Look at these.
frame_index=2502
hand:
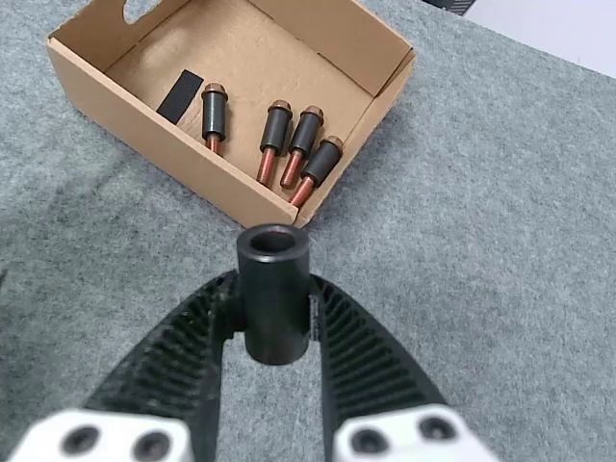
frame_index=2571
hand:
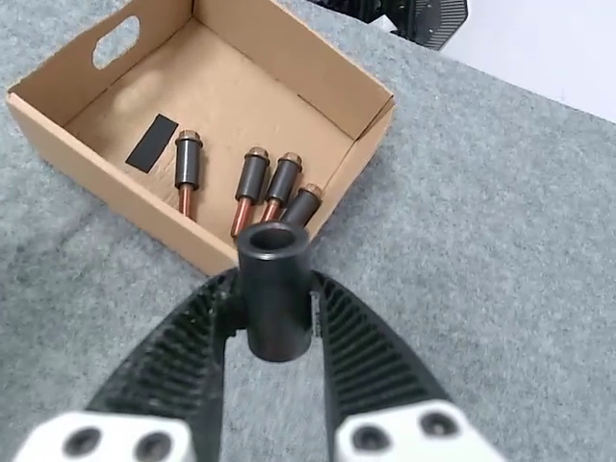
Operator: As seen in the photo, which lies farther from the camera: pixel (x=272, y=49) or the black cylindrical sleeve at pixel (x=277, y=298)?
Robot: Pixel (x=272, y=49)
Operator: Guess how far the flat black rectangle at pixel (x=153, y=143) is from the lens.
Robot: 33.0 centimetres
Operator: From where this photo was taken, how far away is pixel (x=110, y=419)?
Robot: 7.9 centimetres
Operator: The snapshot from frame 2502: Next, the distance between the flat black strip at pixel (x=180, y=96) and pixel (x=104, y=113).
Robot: 6.6 centimetres
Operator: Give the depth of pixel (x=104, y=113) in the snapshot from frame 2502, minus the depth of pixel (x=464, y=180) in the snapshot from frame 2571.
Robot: -12.0 centimetres
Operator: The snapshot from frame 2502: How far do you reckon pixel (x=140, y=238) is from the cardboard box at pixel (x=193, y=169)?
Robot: 6.6 centimetres
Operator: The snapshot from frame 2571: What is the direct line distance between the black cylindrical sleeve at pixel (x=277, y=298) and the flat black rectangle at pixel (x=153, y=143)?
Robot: 24.8 centimetres
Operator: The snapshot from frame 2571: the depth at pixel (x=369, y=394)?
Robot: 9.0 centimetres
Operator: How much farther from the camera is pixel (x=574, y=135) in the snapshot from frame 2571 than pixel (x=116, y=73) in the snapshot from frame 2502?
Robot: 14.1 centimetres
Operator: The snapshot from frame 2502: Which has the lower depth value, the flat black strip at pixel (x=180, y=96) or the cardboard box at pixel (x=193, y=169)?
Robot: The cardboard box
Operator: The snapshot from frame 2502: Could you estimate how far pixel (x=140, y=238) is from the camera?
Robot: 30.9 centimetres
